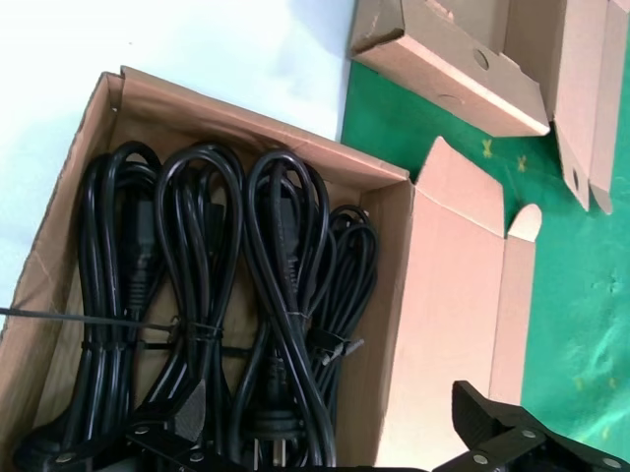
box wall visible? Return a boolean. true
